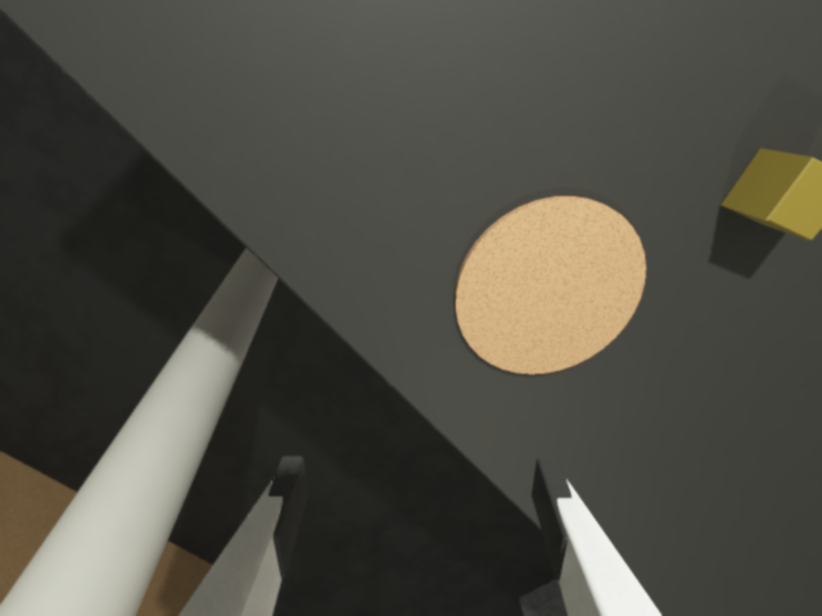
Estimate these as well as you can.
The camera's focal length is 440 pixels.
Is the coaster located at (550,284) sitting left or right of the fingertips? Tell me briefly.
Right, I think.
How far forward of the tool tip is the coaster, along the tool axis? Answer in a sentence.
That'd be 12.5 cm.
Vertical offset of the coaster w.r.t. gripper axis, end-effector frame. Tell me briefly.
Should be 0.8 cm up.
